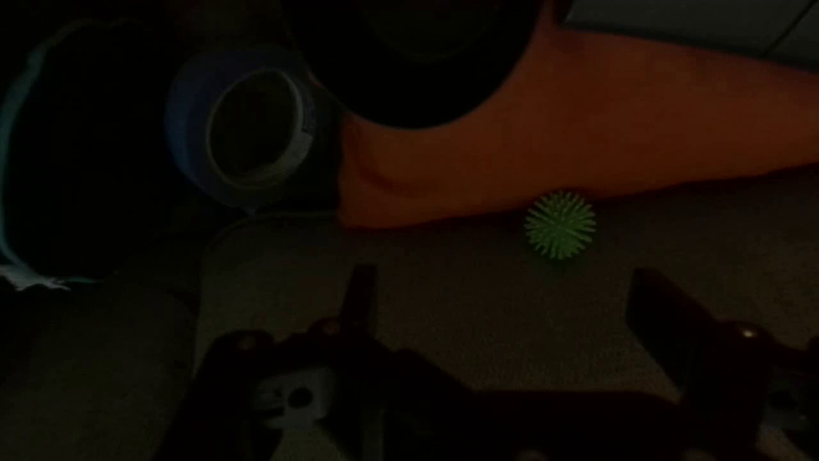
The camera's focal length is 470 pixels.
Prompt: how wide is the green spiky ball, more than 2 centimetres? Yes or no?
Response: Yes.

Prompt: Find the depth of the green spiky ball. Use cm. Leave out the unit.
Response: 25.7

